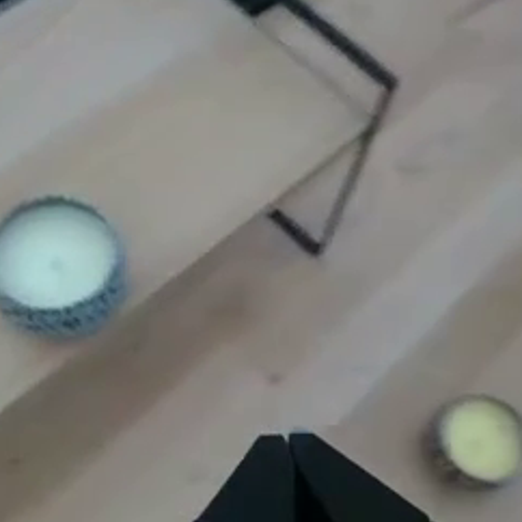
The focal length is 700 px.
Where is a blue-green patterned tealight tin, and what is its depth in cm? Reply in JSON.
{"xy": [59, 257], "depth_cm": 31.0}
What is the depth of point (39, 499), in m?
0.445
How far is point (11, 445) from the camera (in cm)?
45.6
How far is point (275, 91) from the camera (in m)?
0.396
